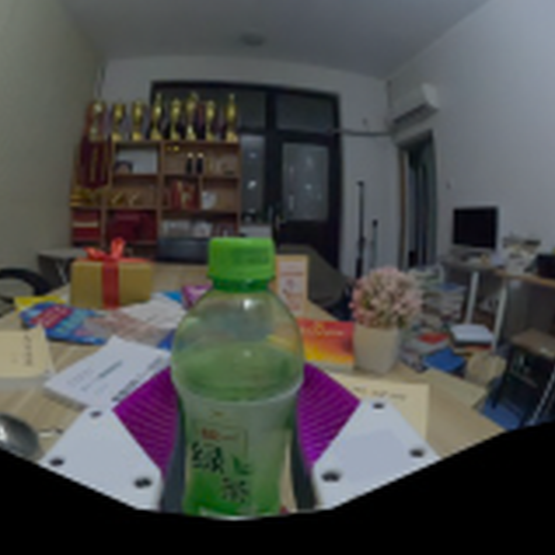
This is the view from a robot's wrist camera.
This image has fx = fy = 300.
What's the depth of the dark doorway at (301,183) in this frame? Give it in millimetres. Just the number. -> 3277
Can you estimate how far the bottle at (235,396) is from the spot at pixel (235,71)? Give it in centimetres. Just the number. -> 368.4
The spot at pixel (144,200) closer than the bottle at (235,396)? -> Nope
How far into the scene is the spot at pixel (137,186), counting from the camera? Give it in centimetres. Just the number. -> 276.4
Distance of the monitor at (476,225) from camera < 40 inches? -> Nope
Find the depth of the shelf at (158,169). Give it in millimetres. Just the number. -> 2725
